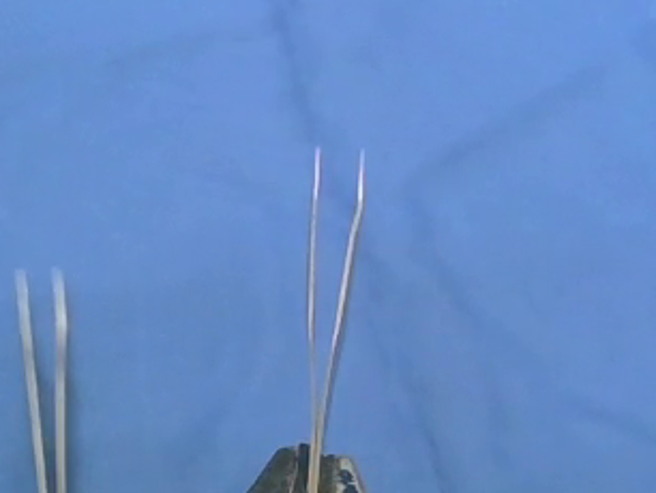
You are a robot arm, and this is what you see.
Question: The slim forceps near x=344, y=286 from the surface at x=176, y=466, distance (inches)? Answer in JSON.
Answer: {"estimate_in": 3.3}

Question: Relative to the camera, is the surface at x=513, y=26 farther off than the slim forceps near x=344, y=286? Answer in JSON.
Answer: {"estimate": true}

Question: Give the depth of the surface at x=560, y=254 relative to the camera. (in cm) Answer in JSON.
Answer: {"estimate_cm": 31.2}

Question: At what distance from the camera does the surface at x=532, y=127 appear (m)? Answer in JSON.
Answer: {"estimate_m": 0.343}

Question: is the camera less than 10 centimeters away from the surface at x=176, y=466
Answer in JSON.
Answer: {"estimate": false}

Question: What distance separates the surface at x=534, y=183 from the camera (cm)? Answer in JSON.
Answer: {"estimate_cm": 32.8}

